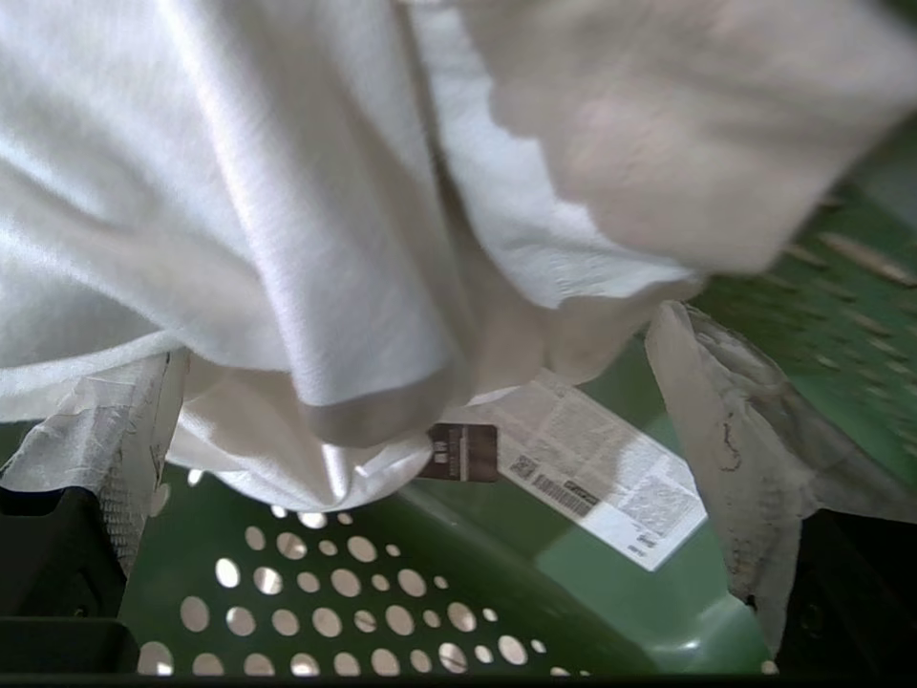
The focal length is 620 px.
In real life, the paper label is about 5.5 inches long.
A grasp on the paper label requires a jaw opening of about 2.7 inches.
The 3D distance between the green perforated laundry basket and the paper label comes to 6.8 inches.
